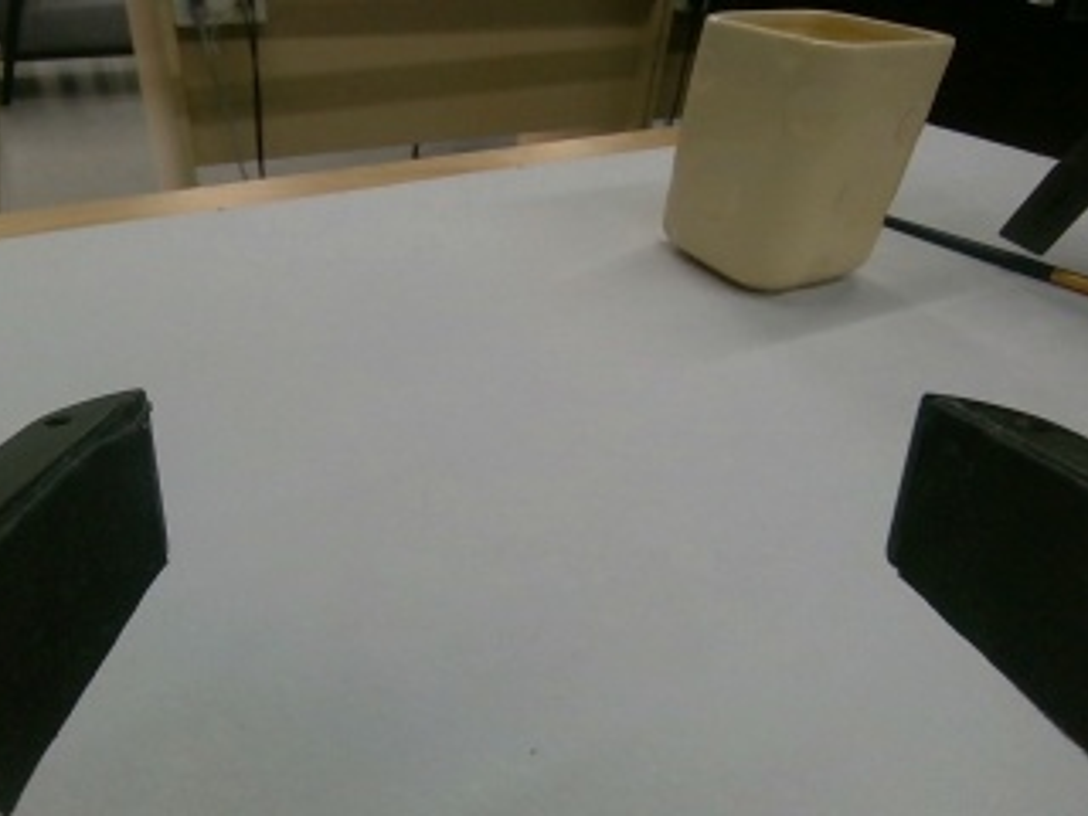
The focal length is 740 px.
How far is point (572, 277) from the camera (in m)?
0.362
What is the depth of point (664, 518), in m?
0.229
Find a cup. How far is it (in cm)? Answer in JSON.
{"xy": [817, 79], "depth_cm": 29.2}
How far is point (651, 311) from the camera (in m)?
0.337
